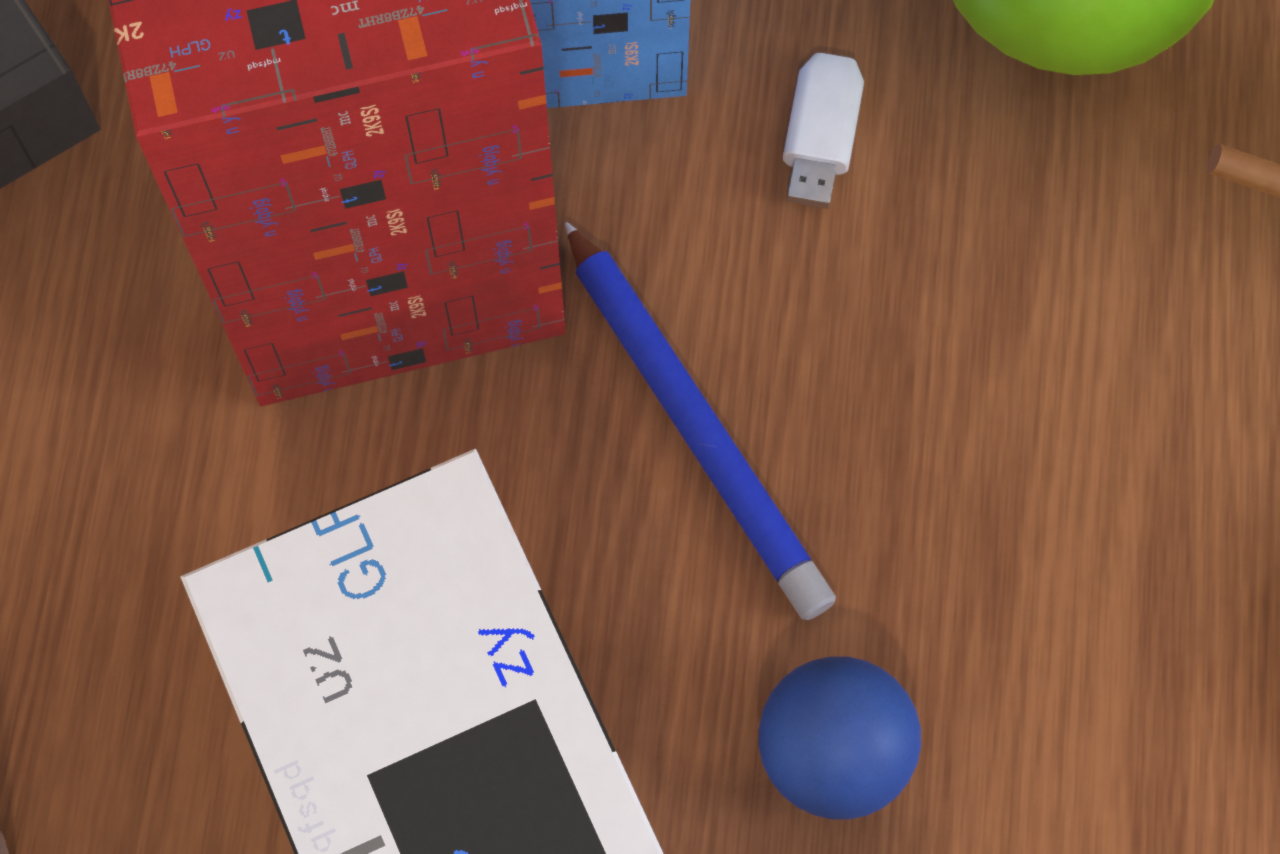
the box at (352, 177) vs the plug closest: box
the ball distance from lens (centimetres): 56.3
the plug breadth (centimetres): 1.8
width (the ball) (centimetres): 4.0
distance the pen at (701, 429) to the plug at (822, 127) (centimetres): 9.7
